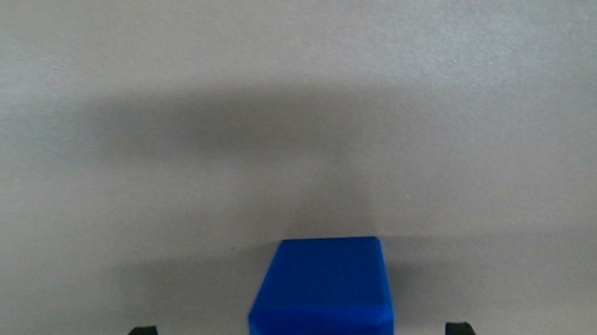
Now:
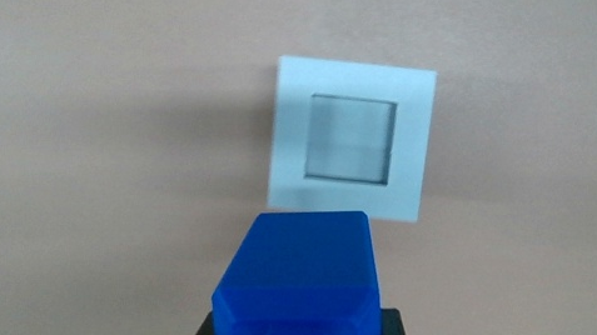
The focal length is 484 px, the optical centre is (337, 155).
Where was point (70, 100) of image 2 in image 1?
[452, 152]
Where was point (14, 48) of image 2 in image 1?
[355, 73]
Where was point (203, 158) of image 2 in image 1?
out of view
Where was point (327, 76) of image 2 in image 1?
out of view
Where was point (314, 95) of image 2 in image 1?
out of view
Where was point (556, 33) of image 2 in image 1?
out of view
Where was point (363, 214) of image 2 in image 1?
moved
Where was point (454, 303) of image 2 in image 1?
out of view
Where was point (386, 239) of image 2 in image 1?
out of view
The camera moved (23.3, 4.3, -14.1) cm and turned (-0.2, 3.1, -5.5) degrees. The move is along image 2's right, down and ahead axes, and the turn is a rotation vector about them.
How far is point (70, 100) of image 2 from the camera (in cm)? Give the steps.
Match in image 1: (452, 152)
Lens distortion: small
Corrected for the turn = (452, 152) rotated by (0.2, -3.1, 5.5) degrees = (425, 160)
Disparity in x = 425 - 70 = 355 px
Pixels from centre = 425 - 337 = 88 px
Depth = (focal length · move right - pixels from centre · move ahead) / disparity = (484 · 23.3 - 88 · (-14.1)) / 355 = (11277.2 - (-1240.8)) / 355 = 12518 / 355 = 35.3 cm
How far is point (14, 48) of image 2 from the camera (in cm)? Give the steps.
Match in image 1: (355, 73)
Lens distortion: small
Corrected for the turn = (355, 73) rotated by (0.2, -3.1, 5.5) degrees = (337, 72)
Disparity in x = 337 - 14 = 323 px
Pixels from centre = 337 - 337 = 0 px
Depth = (focal length · move right - pixels from centre · move ahead) / disparity = (484 · 23.3 - 0 · (-14.1)) / 323 = (11277.2 - 0) / 323 = 11277.2 / 323 = 34.9 cm
